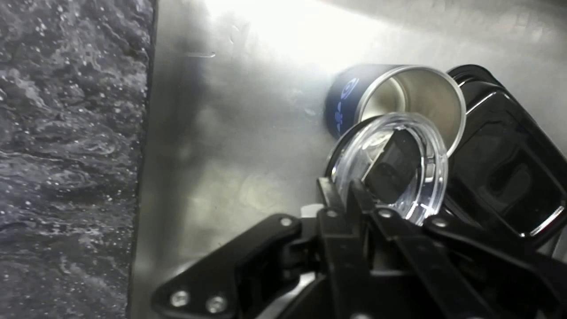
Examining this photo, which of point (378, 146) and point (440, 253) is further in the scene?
point (378, 146)

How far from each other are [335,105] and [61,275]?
9.69 inches

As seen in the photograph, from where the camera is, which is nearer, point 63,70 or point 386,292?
point 386,292

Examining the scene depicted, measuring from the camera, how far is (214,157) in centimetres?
34.0

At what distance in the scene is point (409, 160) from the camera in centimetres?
20.4

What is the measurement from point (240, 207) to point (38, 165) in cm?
20.2

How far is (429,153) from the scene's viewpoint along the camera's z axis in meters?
0.21

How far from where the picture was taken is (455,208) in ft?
1.09

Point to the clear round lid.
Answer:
(394, 164)

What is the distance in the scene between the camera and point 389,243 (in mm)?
108

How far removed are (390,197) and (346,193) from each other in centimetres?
4.8

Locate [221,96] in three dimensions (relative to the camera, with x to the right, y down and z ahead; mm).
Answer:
(-62, -64, 324)

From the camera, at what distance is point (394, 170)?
7.85 inches

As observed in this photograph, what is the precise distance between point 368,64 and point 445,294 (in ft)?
0.93

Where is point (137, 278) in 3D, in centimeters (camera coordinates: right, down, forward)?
(-10.5, 8.4, 23.3)

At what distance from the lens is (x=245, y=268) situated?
0.314ft

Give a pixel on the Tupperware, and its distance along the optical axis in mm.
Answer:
(509,182), 327 mm

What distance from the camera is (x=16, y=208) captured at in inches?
7.47

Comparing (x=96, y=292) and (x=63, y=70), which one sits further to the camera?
(x=96, y=292)
